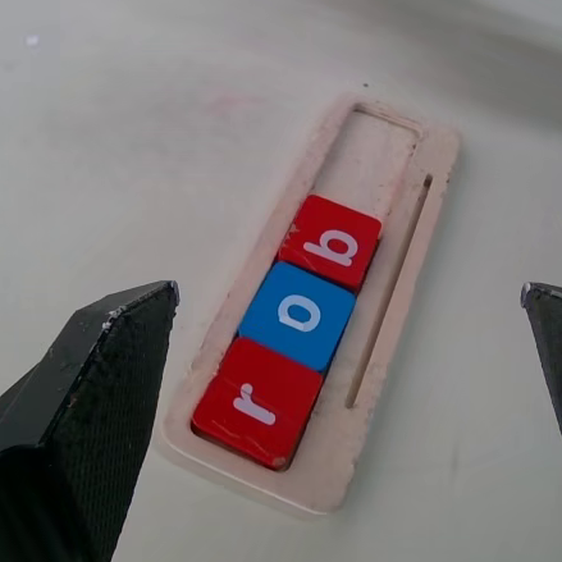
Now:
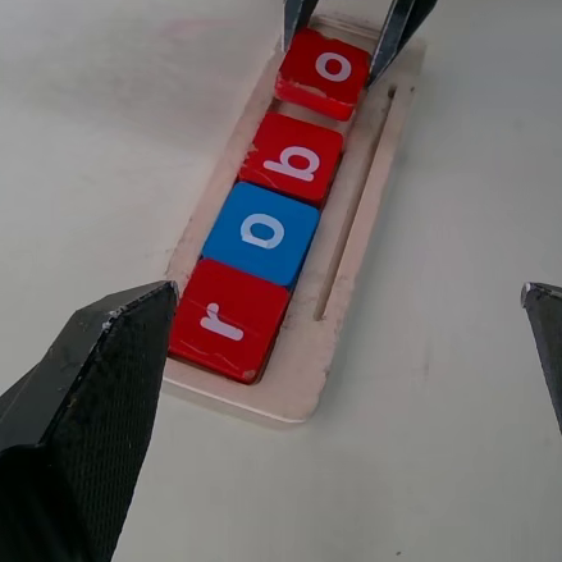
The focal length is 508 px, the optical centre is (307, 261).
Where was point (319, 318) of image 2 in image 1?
[350, 405]
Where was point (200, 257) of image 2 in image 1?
[236, 335]
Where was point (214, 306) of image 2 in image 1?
[248, 387]
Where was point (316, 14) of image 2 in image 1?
[358, 101]
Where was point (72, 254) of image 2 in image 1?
hidden
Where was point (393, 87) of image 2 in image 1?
[430, 176]
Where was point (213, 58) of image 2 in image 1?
[257, 135]
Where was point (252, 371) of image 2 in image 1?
[282, 458]
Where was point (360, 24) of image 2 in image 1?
[399, 114]
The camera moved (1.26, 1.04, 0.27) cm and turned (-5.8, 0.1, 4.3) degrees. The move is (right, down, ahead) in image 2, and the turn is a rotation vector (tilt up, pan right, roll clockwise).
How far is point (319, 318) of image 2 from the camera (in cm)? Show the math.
Match in image 1: (350, 405)
Lens distortion: small
Without the rotation = (350, 405) rotated by (5.8, -0.1, -4.3) degrees = (357, 347)
Parallax in x = 357 - 319 = 38 px
Pixels from centre = 357 - 307 = 50 px
Depth = (focal length * move right - pixels from centre * move ahead) / parallax = (508 * 1.26 - 50 * 0.27) / 38 = (640.08 - 13.5) / 38 = 626.58 / 38 = 16.5 cm
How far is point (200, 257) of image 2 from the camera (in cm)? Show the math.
Match in image 1: (236, 335)
Lens distortion: small
Without the rotation = (236, 335) rotated by (5.8, -0.1, -4.3) degrees = (240, 288)
Parallax in x = 240 - 200 = 40 px
Pixels from centre = 240 - 307 = -67 px
Depth = (focal length * move right - pixels from centre * move ahead) / parallax = (508 * 1.26 - (-67) * 0.27) / 40 = (640.08 - (-18.09)) / 40 = 658.17 / 40 = 16.5 cm
